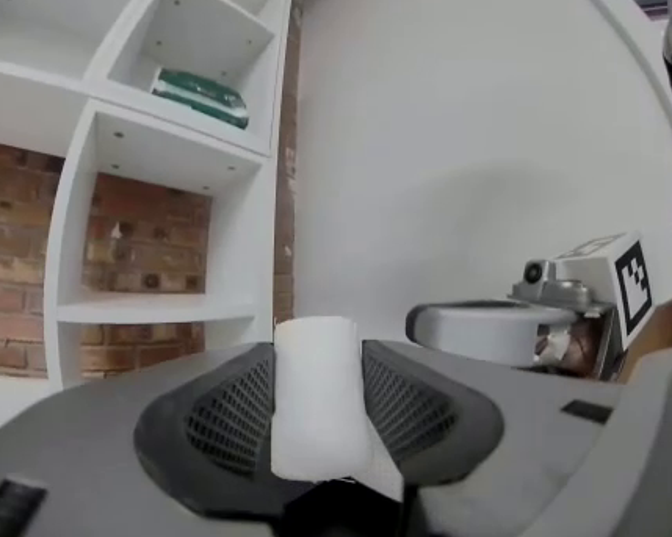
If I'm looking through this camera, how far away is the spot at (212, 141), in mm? Maybe 287 mm.
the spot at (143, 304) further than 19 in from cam no
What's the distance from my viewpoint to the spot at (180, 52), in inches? The camera is 14 in from the spot at (180, 52).
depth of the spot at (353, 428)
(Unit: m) 0.11 m.
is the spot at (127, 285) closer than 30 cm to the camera no
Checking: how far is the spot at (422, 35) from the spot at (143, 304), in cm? Roughly 95 cm.
